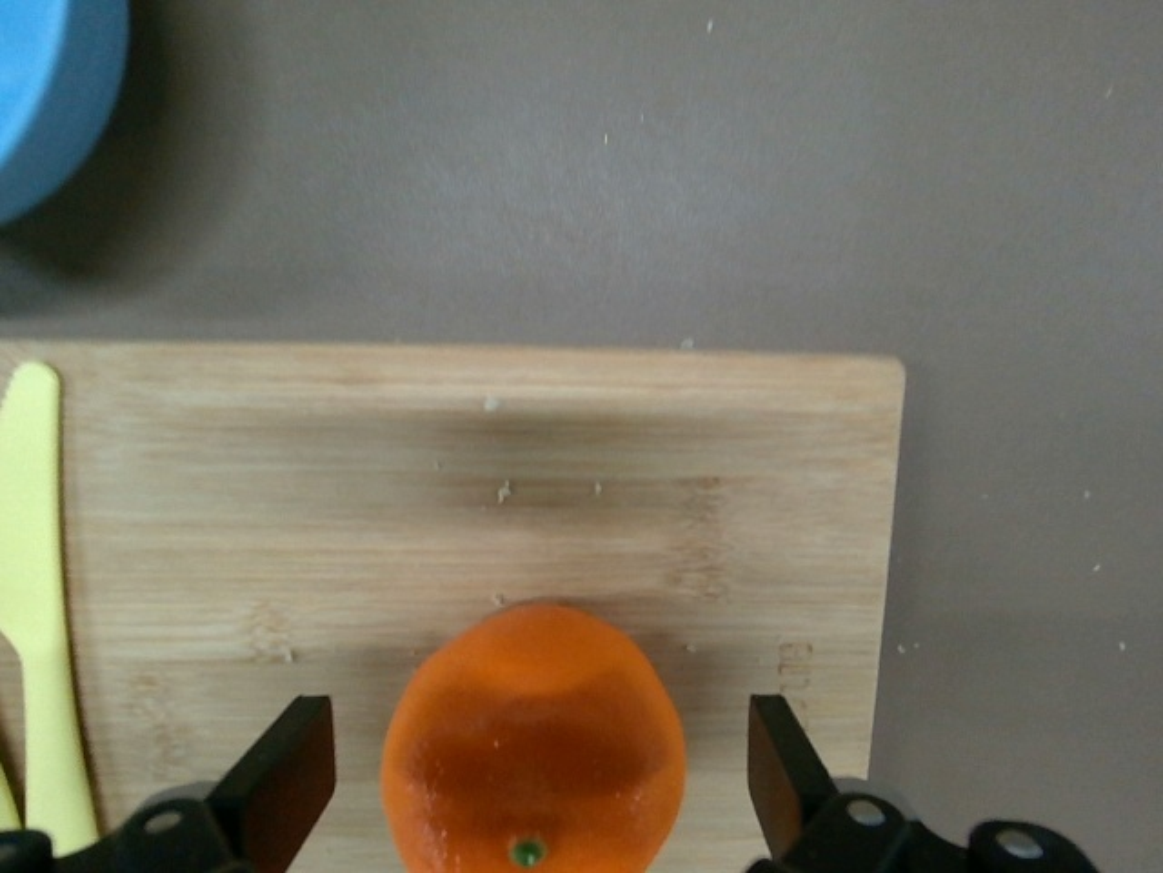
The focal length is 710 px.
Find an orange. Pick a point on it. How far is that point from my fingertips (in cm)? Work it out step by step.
Where the fingertips would meet: pixel (543, 710), depth ≈ 16.4 cm
Orange: pixel (535, 753), depth ≈ 14.9 cm
Ahead = object depth - fingertip depth = 14.9 - 16.4 = -1.5 cm
Right of the fingertips ≈ -0.1 cm
Down from the fingertips ≈ 0.3 cm
Distance = √(ahead² + right² + down²) = √((-1.5)² + (-0.1)² + 0.3²) = 1.5 cm
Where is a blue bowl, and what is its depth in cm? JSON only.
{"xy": [62, 46], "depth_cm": 13.6}
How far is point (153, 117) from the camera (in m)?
0.188
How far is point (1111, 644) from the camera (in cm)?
22.5
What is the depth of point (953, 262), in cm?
20.4
